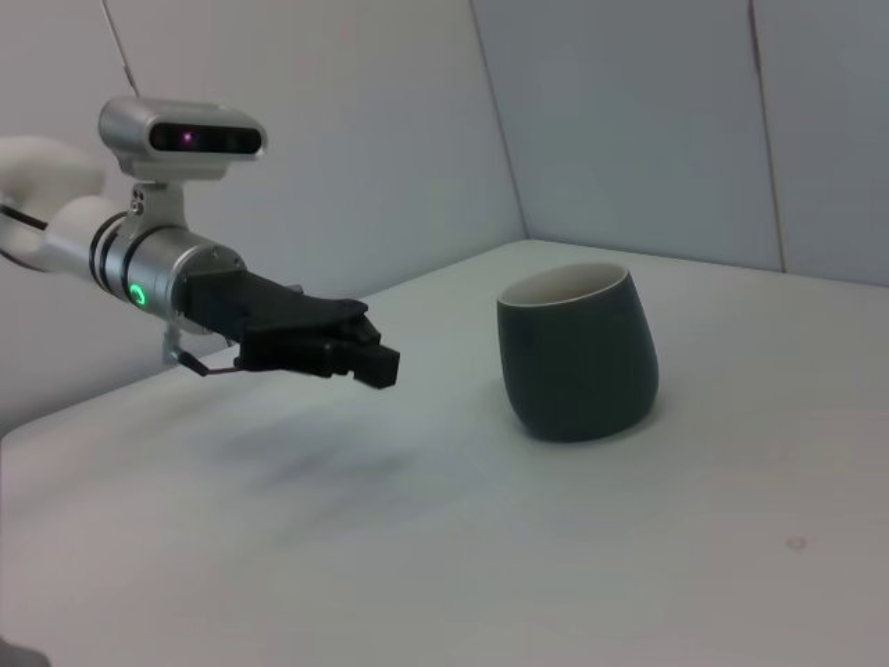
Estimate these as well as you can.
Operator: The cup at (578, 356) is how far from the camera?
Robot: 47.8 centimeters.
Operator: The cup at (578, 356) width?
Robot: 9.0 centimeters.
